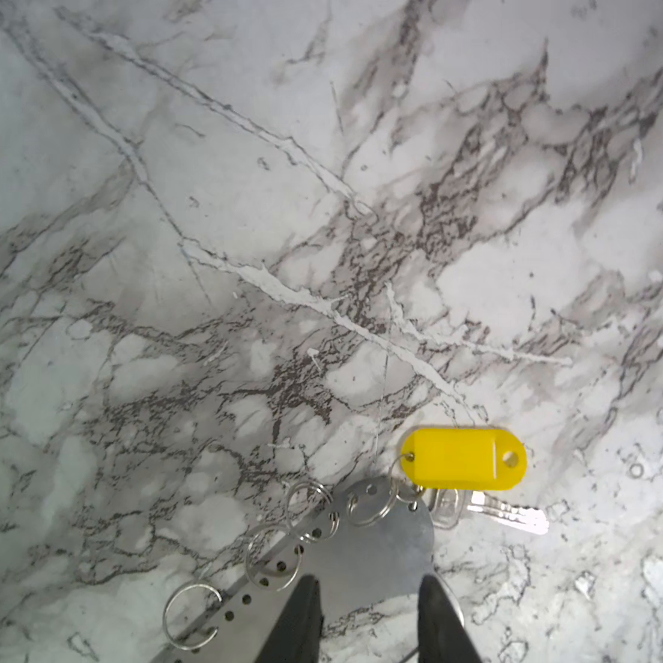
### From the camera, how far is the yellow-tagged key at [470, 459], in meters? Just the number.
0.16

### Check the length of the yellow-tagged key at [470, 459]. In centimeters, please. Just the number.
5

